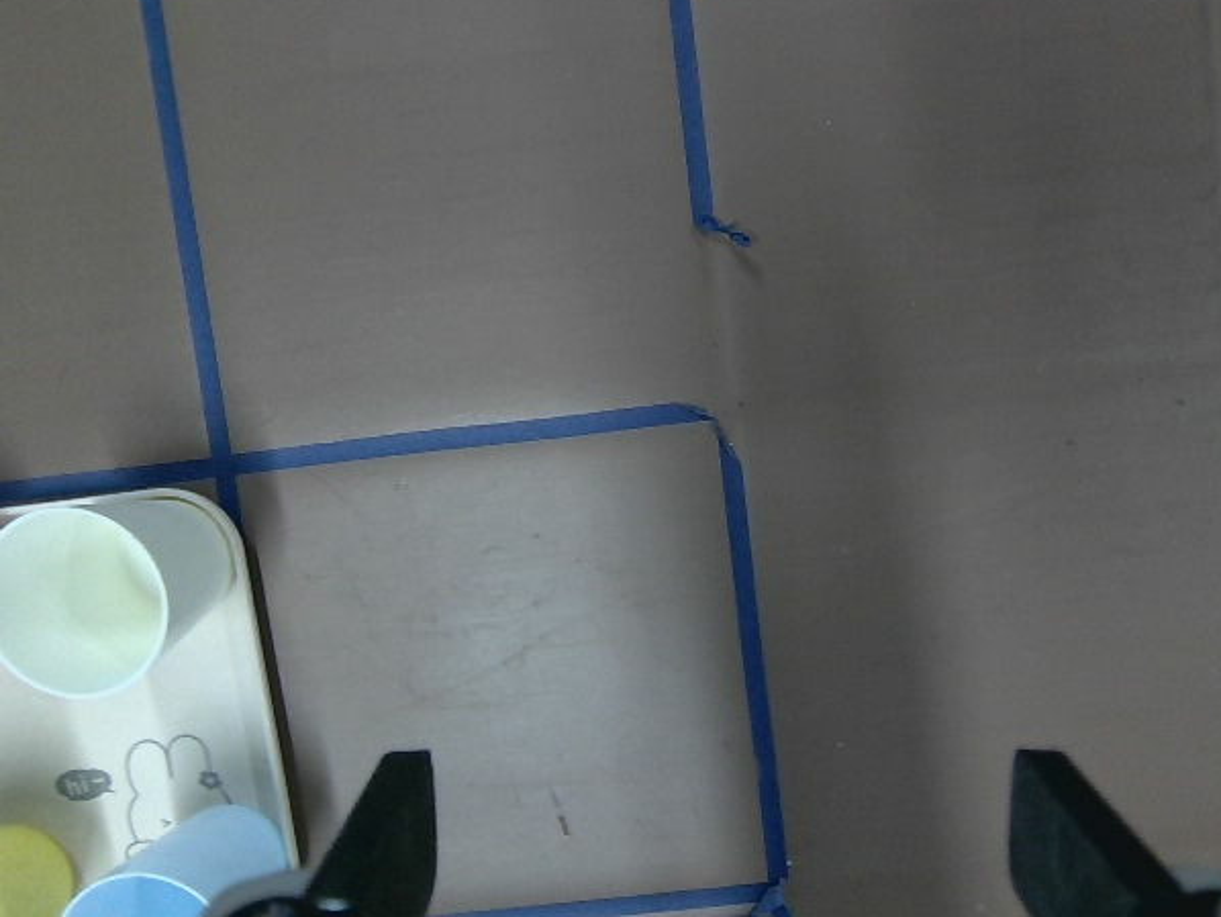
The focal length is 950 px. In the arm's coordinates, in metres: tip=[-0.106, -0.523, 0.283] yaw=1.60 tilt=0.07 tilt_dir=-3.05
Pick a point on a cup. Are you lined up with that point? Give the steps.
Cup: pixel (107, 581)
Spot straight below the gripper: (693, 527)
Gap right in the image ~ -0.283 m
Gap up in the image ~ -0.022 m
Image right, in the arm's axes = (cos(yaw), sin(yaw)) = (cos(1.60), sin(1.60)) = (-0.029, 1.000)
Image up, in the arm's axes = (-sin(yaw), cos(yaw)) = (-1.000, -0.029)
Move = gap right * image right + gap up * image up = -0.283 * (-0.029, 1.000) + (-0.022) * (-1.000, -0.029) = (0.030, -0.282) m
New position = tip + move = (-0.106, -0.523) + (0.030, -0.282) = (-0.076, -0.805) m
Distance to move = sqrt(0.030**2 + (-0.282)**2) = 0.284 m
Lined up (within 0.02 m)? 0.284 >= 0.02, so no
